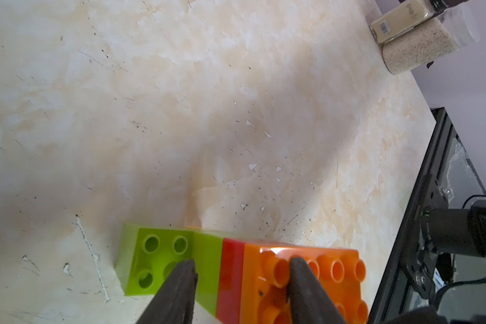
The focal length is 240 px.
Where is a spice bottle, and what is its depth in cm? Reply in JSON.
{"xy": [425, 4], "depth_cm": 39.1}
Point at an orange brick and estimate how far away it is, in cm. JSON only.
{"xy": [338, 268], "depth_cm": 10.6}
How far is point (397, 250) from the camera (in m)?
0.35
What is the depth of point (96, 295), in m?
0.16
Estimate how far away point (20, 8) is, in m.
0.17
